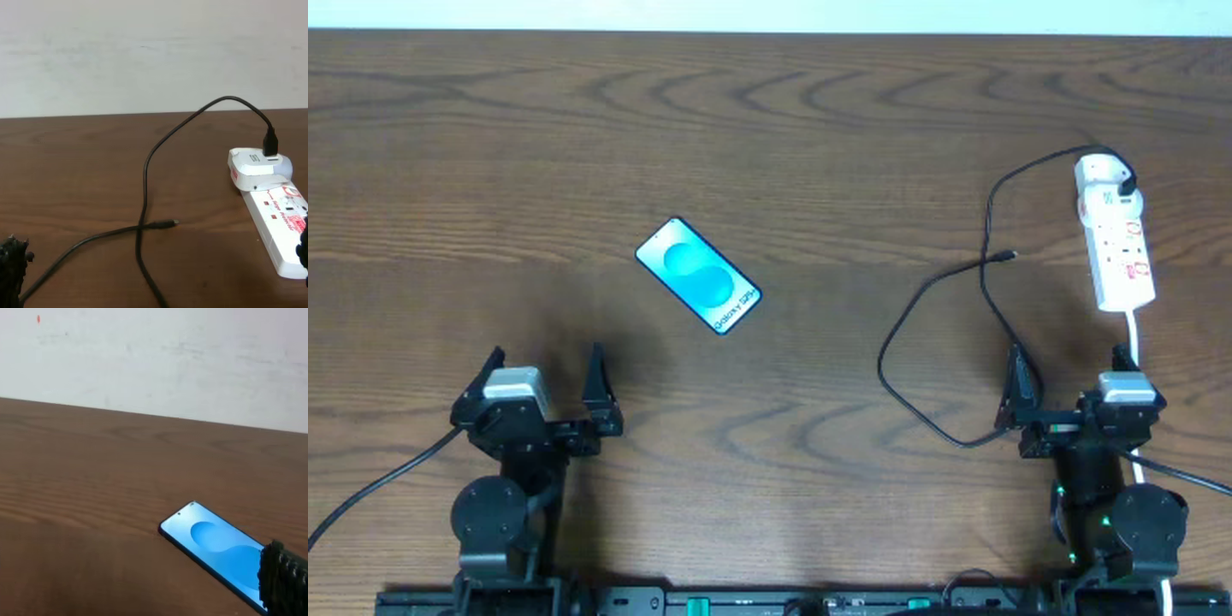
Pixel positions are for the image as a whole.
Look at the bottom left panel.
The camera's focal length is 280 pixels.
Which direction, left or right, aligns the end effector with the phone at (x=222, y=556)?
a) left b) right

b

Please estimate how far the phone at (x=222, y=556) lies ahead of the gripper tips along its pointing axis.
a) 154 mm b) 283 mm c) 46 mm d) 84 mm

a

